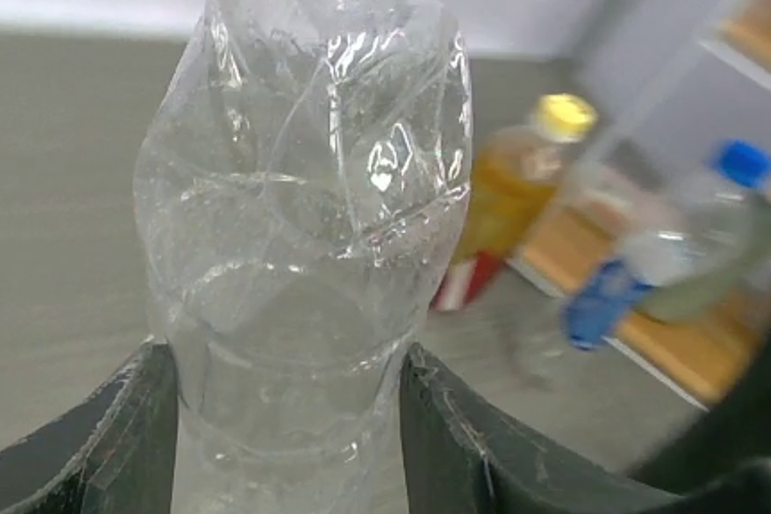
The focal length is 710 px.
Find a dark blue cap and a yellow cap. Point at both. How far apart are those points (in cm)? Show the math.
Dark blue cap: pixel (741, 162), depth ≈ 41.1 cm
Yellow cap: pixel (565, 117), depth ≈ 44.6 cm
Gap across the image ≈ 9.8 cm
Depth gap = 44.6 − 41.1 = 3.5 cm
Distance = √(gap across the image² + depth gap²) = √(9.8² + 3.5²) = 10.4 cm
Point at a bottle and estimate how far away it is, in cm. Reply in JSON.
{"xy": [307, 156], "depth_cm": 12.1}
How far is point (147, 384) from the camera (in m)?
0.118
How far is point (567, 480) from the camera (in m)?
0.077
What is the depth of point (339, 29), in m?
0.120
